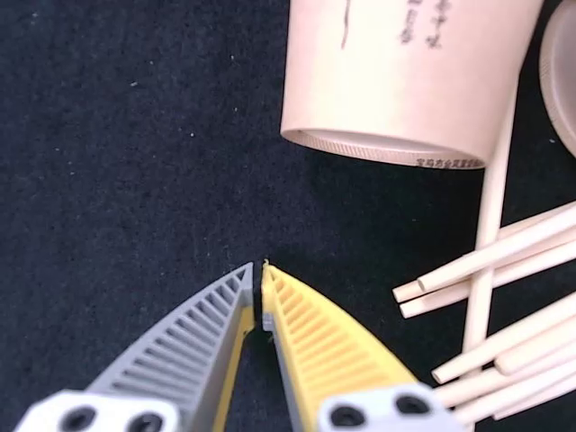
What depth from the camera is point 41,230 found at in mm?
168

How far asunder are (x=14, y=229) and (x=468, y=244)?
182 mm

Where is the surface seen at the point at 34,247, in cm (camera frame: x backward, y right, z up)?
(-16.8, -10.4, -1.2)

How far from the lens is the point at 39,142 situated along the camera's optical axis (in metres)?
0.172

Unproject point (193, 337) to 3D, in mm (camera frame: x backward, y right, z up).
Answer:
(-101, -23, -29)

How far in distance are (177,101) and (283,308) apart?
4.01 inches

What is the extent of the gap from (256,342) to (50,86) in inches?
5.44

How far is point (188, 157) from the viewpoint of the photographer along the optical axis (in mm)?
166

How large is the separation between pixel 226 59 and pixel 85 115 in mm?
63

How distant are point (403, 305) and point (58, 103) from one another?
0.162m

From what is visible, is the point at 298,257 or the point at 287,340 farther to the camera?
the point at 298,257

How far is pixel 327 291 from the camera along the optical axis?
157mm

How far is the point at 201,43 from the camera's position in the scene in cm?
17.1

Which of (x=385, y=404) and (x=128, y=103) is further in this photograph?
(x=128, y=103)

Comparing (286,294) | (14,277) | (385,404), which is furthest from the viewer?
(14,277)

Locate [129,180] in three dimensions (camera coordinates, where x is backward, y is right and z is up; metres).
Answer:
(-0.167, -0.065, 0.016)

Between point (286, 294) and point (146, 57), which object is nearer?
point (286, 294)

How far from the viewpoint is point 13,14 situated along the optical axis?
0.177 meters

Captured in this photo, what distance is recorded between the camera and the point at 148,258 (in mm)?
164

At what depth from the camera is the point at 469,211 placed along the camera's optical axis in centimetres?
15.4

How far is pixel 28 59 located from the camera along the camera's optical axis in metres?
0.176

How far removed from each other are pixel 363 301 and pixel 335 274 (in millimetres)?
15

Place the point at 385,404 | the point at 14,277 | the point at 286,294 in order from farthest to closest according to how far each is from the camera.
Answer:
the point at 14,277 > the point at 286,294 > the point at 385,404
